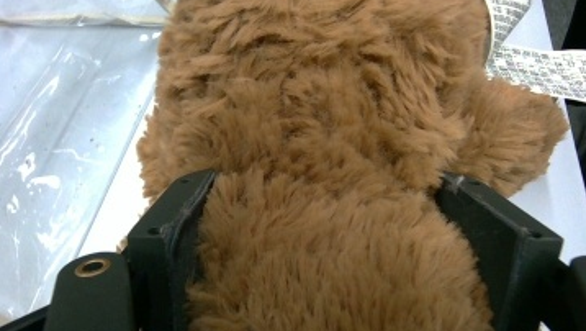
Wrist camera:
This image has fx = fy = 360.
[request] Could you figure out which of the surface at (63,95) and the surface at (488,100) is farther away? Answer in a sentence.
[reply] Comparing the surface at (488,100) and the surface at (63,95), the more distant object is the surface at (63,95).
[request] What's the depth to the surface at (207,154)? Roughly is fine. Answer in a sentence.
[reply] The distance from the camera to the surface at (207,154) comes out to 97 millimeters.
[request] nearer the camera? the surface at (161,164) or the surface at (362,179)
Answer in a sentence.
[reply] The surface at (161,164) and the surface at (362,179) differ in depth, and the closer of them is the surface at (362,179).
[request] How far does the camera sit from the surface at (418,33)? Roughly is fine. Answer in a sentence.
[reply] The distance between the lens and the surface at (418,33) is 96 millimeters.
